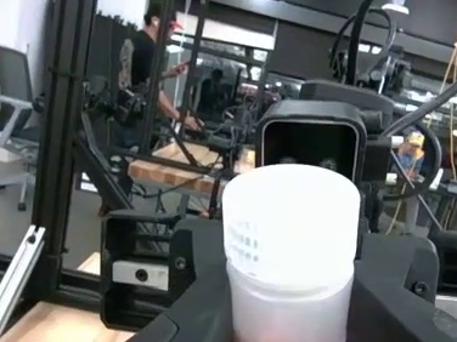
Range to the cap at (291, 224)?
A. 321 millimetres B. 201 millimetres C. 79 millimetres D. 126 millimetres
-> C
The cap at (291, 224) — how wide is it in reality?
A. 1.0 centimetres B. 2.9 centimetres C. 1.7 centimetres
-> B
